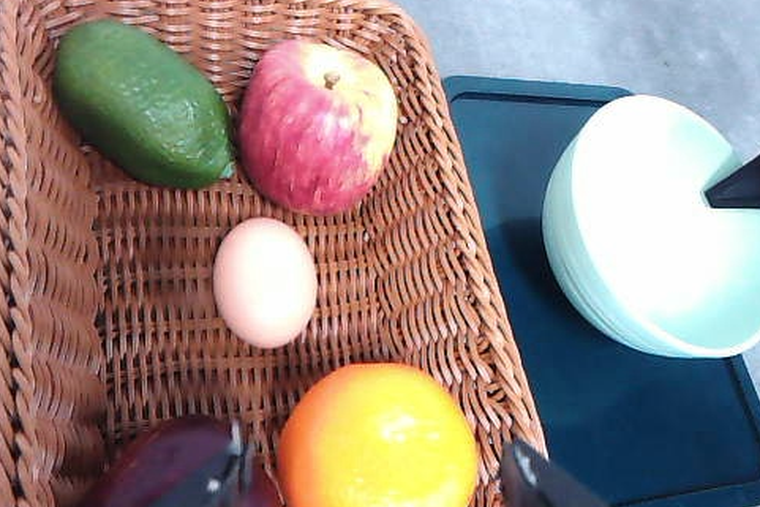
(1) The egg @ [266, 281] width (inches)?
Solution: 1.7
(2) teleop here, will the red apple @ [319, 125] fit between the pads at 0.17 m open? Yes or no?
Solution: Yes
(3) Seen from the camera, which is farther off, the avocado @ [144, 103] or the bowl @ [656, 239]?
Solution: bowl
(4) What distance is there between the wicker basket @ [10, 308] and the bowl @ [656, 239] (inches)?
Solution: 13.0
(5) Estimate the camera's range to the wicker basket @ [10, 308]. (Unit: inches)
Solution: 9.6
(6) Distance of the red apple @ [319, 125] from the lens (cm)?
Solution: 30.0
